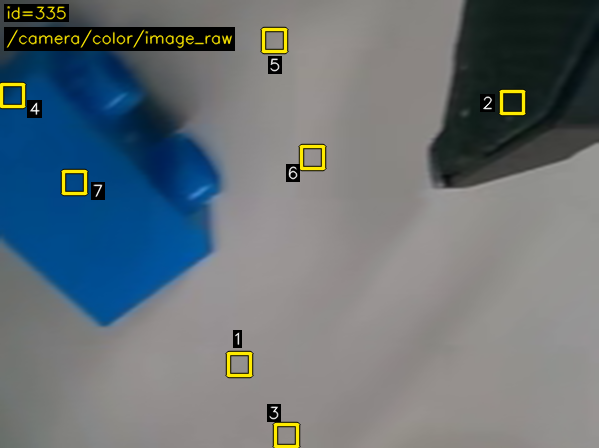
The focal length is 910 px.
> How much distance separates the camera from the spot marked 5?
11.6 cm
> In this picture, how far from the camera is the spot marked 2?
8.3 cm
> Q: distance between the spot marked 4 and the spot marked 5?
3.4 cm
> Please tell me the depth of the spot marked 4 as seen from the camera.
10.0 cm
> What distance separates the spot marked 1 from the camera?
14.4 cm
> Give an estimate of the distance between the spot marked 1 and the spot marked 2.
7.5 cm
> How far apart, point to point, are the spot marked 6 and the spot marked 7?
3.4 cm
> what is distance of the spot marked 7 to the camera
10.7 cm
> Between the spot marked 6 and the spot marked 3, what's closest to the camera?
The spot marked 6
